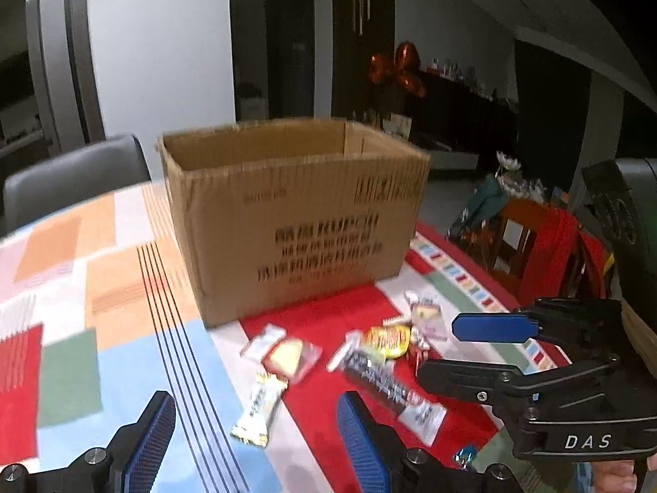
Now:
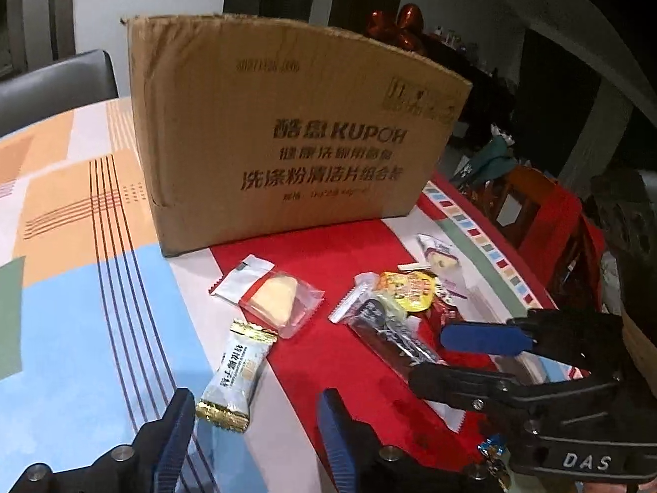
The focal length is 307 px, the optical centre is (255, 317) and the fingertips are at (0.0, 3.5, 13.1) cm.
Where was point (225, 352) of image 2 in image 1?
[251, 395]
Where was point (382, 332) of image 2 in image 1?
[364, 375]
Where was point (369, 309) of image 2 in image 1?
[355, 359]
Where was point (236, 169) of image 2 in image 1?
[252, 268]
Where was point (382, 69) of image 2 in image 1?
[349, 175]
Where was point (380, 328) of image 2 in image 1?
[363, 372]
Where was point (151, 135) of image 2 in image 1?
[191, 250]
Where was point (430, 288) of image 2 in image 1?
[406, 338]
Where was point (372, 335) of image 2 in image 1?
[357, 377]
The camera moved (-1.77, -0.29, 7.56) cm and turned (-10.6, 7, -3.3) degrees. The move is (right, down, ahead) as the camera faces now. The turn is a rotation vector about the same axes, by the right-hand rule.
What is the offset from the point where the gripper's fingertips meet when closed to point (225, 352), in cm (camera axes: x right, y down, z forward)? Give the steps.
In image 1: (251, 395)
Lens distortion: too large to triangulate
Depth ≈ 15.9 cm
Right of the camera = (x - centre x) · depth / focal length = (225 - 255) · 15.9 / 307 = -1.6 cm
Down from the camera = (y - centre y) · depth / focal length = (352 - 317) · 15.9 / 307 = 1.8 cm
From the fingertips = (right, down, depth) - fingertips = (-1.6, 1.8, 15.9) - (0.0, 3.5, 13.1) = (-1.6, -1.7, 2.8) cm
Between the fingers? no
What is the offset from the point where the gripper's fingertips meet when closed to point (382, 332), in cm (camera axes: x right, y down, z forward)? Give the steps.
In image 1: (364, 375)
Lens distortion: small
Corrected for the turn = (364, 375) rotated by (10.6, -7, 3.3) degrees = (320, 321)
Shift in x = 320 - 382 = -62 px
Pixels from centre = 320 - 255 = 65 px
Depth = (focal length · move right - pixels from centre · move ahead) / shift = (307 · (-1.77) - 65 · 7.56) / (-62) = (-543.39 - 491.4) / (-62) = -1034.79 / (-62) = 16.7 cm
Right of the camera ≈ 7.3 cm
Down from the camera ≈ 0.9 cm
From the fingertips = (right, down, depth) - fingertips = (7.3, 0.9, 16.7) - (0.0, 3.5, 13.1) = (7.3, -2.6, 3.6) cm
Between the fingers? no
